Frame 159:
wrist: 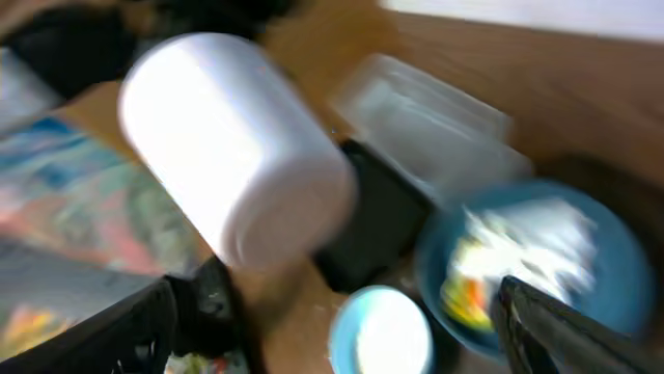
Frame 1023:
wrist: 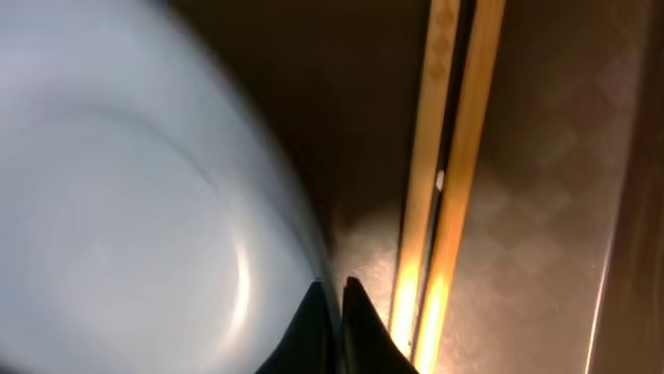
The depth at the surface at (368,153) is 11.0 cm.
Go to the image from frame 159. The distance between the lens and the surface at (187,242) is 102.1 cm.
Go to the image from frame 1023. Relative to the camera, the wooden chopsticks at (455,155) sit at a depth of 10.3 cm.
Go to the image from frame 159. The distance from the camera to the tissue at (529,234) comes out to 37.9 cm.
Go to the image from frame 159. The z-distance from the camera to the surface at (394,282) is 45.4 cm.
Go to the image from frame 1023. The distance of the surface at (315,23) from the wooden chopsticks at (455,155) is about 5.9 cm.
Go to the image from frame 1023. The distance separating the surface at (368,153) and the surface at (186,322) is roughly 9.5 cm.
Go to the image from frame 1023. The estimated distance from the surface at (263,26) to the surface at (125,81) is 5.0 cm.
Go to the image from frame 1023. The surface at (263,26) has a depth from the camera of 10.6 cm.
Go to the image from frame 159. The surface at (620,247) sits 31.4 cm from the camera.
